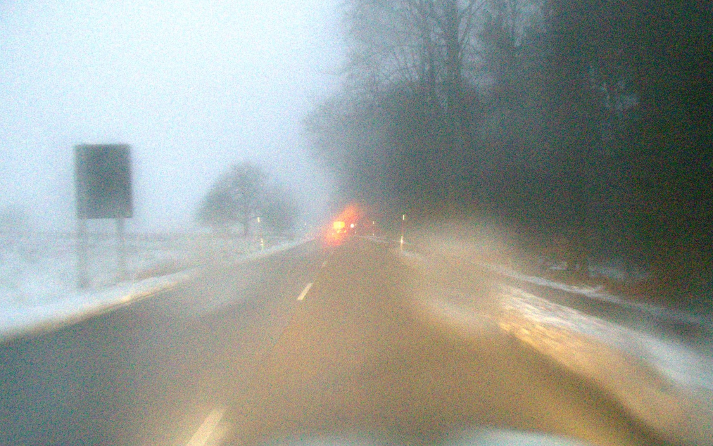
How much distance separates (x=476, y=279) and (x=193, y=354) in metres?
10.6

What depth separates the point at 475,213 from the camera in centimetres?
3614

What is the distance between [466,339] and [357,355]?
1.94 metres

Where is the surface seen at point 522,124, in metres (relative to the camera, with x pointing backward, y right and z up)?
(-14.61, 3.89, 2.20)

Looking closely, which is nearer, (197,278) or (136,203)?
(136,203)

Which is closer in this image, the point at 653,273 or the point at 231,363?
the point at 231,363

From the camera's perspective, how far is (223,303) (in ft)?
42.1

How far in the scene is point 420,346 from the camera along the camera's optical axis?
27.1ft

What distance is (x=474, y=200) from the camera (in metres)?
36.2

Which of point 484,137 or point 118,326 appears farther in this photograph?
point 484,137

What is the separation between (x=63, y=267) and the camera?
72.7ft

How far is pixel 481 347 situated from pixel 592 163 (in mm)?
6765

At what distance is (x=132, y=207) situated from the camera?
57.9 feet

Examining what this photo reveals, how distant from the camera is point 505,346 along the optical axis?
8481mm

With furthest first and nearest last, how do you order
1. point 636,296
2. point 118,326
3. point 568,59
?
point 636,296 → point 568,59 → point 118,326

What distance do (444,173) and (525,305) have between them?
106ft

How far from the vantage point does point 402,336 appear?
899 centimetres

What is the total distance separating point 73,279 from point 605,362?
15575 millimetres

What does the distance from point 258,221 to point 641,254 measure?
2790 cm

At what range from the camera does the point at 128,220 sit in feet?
57.9

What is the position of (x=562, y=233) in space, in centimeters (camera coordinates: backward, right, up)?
(-2577, 852, -43)

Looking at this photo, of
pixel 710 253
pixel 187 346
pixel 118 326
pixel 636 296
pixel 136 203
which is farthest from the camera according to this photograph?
pixel 136 203

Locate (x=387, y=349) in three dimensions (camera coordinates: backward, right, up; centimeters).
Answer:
(-812, 41, -156)
